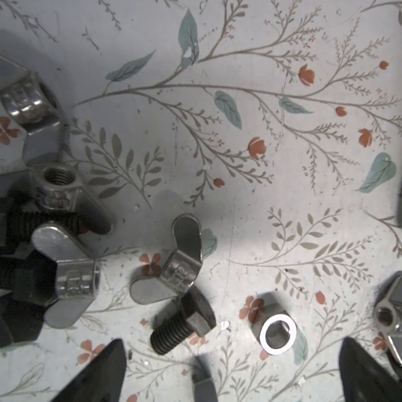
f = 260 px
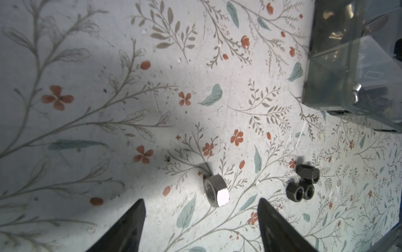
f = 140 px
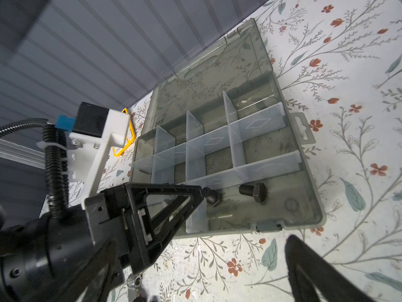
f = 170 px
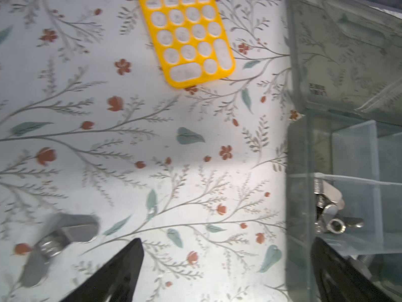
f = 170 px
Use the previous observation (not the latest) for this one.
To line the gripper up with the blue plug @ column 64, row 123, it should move 0.124 m left and 0.036 m up.
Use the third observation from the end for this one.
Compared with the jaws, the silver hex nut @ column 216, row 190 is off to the right.
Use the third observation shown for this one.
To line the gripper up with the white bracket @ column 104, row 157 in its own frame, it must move 0.011 m up.
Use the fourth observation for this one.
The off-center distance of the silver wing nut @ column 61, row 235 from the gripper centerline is 0.137 m left.
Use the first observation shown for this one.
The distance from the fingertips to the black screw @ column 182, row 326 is 0.050 m.
